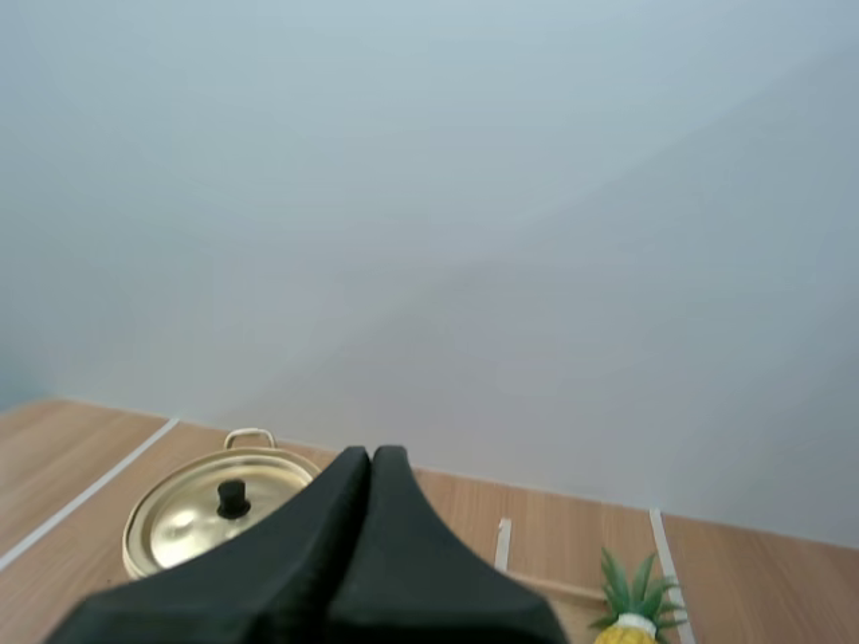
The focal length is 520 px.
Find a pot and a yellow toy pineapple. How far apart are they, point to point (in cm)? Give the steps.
Pot: at (231, 489), depth ≈ 43.4 cm
Yellow toy pineapple: at (639, 616), depth ≈ 38.8 cm
Offset across the image ≈ 33.5 cm
Depth offset = 43.4 − 38.8 = 4.6 cm
Distance = √(offset across the image² + depth offset²) = √(33.5² + 4.6²) = 33.8 cm
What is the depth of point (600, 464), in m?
0.58
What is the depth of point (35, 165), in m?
0.58
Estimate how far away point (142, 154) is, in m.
0.55
